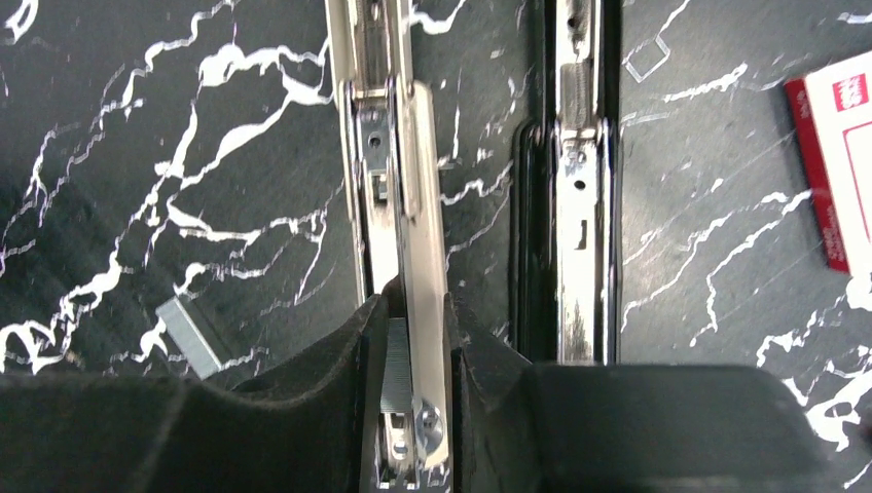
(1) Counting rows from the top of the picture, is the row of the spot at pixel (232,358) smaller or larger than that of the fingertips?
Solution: larger
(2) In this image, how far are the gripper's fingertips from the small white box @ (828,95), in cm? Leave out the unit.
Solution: 14.7
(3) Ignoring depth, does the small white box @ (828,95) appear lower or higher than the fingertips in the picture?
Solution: higher
